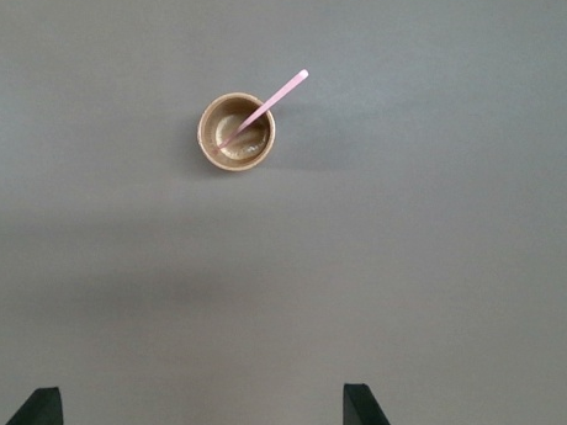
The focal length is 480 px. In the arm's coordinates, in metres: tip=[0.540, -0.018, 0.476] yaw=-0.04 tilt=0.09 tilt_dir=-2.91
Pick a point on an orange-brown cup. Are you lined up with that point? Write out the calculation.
Orange-brown cup: at (227, 112)
Where the gripper would land: (255, 213)
Offset right in the image ≈ -0.031 m
Offset up in the image ≈ 0.129 m
Image right, in the arm's axes = (cos(yaw), sin(yaw)) = (cos(-0.04), sin(-0.04)) = (0.999, -0.040)
Image up, in the arm's axes = (-sin(yaw), cos(yaw)) = (0.040, 0.999)
Move = offset right · image right + offset up · image up = -0.031 · (0.999, -0.040) + 0.129 · (0.040, 0.999) = (-0.026, 0.130) m
New position = tip + move = (0.540, -0.018) + (-0.026, 0.130) = (0.514, 0.112) m
Distance to move = √((-0.026)² + 0.130²) = 0.133 m
Lined up (within 0.02 m)? 0.133 ≥ 0.02, so no
